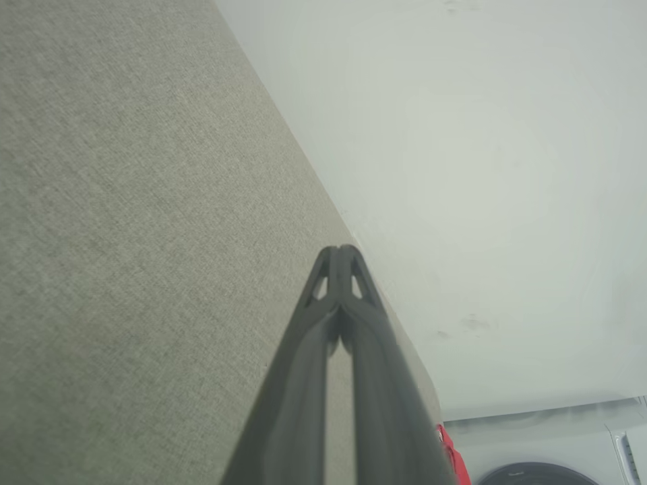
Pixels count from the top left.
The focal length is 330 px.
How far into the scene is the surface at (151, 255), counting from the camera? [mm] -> 179 millimetres
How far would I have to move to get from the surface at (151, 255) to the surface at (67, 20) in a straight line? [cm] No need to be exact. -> 13 centimetres
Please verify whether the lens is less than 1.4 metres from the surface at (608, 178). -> yep
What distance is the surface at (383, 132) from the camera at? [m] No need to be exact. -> 0.61 metres
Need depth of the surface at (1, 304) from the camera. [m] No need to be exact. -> 0.12 metres
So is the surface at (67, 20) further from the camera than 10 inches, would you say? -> nope
